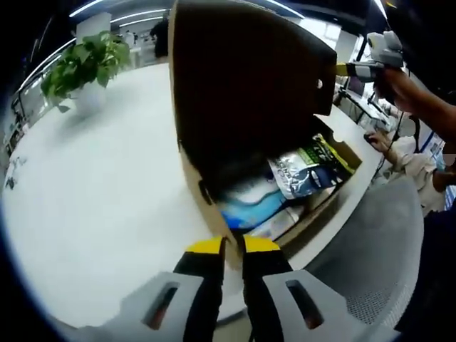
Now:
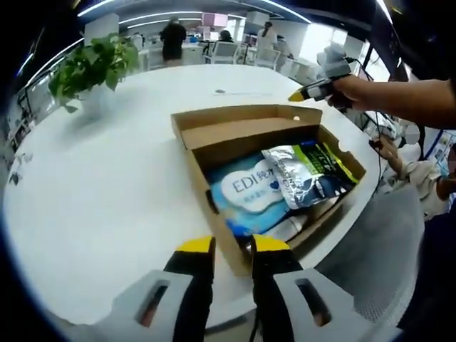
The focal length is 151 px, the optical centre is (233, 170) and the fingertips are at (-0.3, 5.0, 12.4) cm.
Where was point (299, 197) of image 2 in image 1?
[295, 187]
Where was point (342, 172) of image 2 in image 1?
[337, 161]
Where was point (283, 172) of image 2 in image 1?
[278, 162]
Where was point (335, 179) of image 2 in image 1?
[331, 169]
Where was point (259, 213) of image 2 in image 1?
[254, 204]
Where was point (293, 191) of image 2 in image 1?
[288, 181]
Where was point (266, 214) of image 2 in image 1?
[261, 205]
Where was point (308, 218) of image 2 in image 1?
[304, 209]
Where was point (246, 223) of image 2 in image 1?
[242, 215]
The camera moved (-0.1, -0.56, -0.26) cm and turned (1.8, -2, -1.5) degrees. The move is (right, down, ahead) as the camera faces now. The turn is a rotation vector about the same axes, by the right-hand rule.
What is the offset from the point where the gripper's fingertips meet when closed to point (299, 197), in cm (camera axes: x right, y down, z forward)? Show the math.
Same point in image 1: (295, 187)
Lens distortion: small
Corrected for the turn = (295, 187) rotated by (-1.8, 2, 1.5) degrees = (301, 194)
Disparity in y = 194 − 197 = -3 px, too small to triangulate
Depth ≈ 18.9 cm
Right of the camera ≈ 9.0 cm
Down from the camera ≈ 3.8 cm
Offset = (right, down, depth) − fingertips = (9.0, 3.8, 18.9) − (-0.3, 5.0, 12.4) = (9.3, -1.2, 6.5) cm
Is that point where the fingertips would close? no
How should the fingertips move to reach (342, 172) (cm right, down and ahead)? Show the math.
Same point in image 1: (337, 161)
Lens distortion: too large to triangulate
Depth ≈ 22.7 cm
Right of the camera ≈ 20.2 cm
Down from the camera ≈ 0.4 cm
Offset = (right, down, depth) − fingertips = (20.2, 0.4, 22.7) − (-0.3, 5.0, 12.4) = (20.5, -4.6, 10.3) cm
Is that point where the fingertips would close? no
